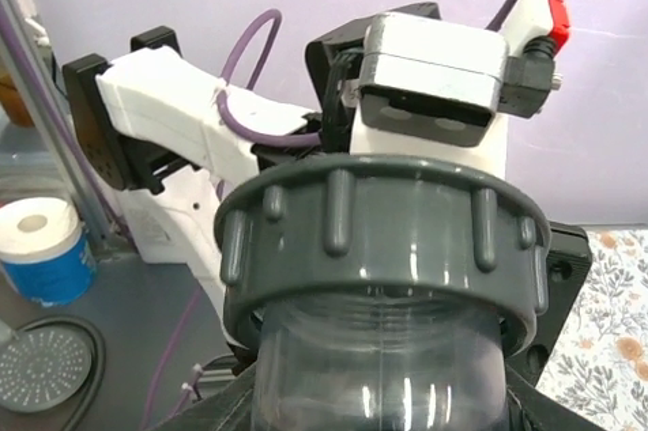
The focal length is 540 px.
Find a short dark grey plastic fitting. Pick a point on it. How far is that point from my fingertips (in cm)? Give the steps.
Where the fingertips would meet: at (382, 360), depth ≈ 14.9 cm
Short dark grey plastic fitting: at (394, 225), depth ≈ 8.5 cm
Ahead = object depth − fingertip depth = 8.5 − 14.9 = -6.4 cm
Right of the fingertips ≈ 0.2 cm
Down from the fingertips ≈ -3.0 cm
Distance = √(ahead² + right² + down²) = √((-6.4)² + 0.2² + (-3.0)²) = 7.1 cm
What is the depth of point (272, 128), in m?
0.35
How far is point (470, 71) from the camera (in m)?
0.15
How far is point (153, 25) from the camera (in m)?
0.64
